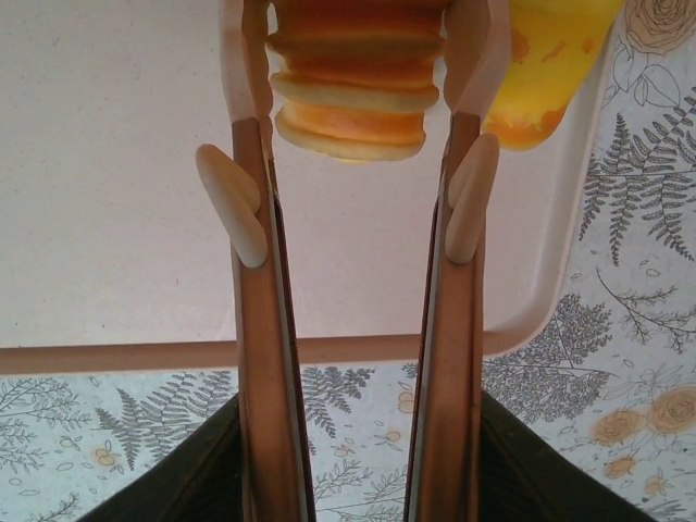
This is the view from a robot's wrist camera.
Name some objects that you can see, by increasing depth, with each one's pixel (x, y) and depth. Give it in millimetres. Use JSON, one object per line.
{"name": "yellow orange toy", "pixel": [557, 44], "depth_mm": 143}
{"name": "white plastic tray", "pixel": [114, 253], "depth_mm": 196}

